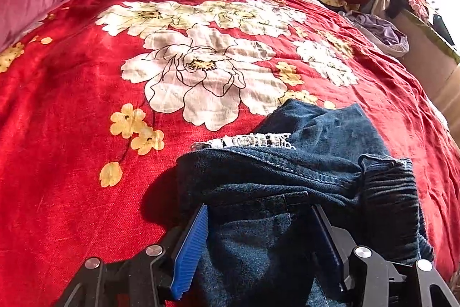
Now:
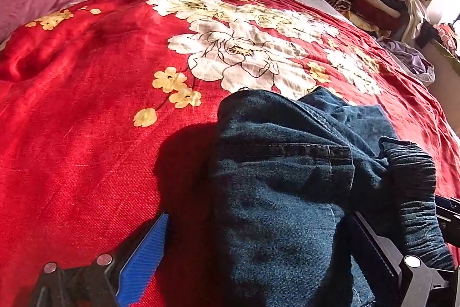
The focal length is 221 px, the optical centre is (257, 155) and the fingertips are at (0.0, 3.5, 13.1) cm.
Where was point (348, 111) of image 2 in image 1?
[322, 121]
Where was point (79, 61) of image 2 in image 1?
[35, 110]
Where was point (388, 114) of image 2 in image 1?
[367, 107]
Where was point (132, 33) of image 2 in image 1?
[82, 67]
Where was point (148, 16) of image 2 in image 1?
[97, 42]
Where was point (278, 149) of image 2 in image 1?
[235, 209]
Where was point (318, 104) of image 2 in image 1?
[289, 121]
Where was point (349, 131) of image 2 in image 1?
[319, 160]
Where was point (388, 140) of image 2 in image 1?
[366, 158]
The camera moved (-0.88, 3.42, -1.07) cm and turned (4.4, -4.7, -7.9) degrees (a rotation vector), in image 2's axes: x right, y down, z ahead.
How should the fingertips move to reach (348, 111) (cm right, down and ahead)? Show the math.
Same point in image 1: (322, 121)
Lens distortion: too large to triangulate
Depth by eye ≈ 18.0 cm
Right of the camera ≈ 8.0 cm
Down from the camera ≈ -3.9 cm
Offset = (right, down, depth) - fingertips = (8.0, -3.9, 18.0) - (0.0, 3.5, 13.1) = (8.0, -7.4, 4.9) cm
Between the fingers? no
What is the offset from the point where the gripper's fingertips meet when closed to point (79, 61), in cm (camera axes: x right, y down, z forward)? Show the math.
Same point in image 1: (35, 110)
Lens distortion: too large to triangulate
Depth by eye ≈ 14.1 cm
Right of the camera ≈ -16.5 cm
Down from the camera ≈ -8.8 cm
Offset = (right, down, depth) - fingertips = (-16.5, -8.8, 14.1) - (0.0, 3.5, 13.1) = (-16.5, -12.3, 1.0) cm
Between the fingers? no
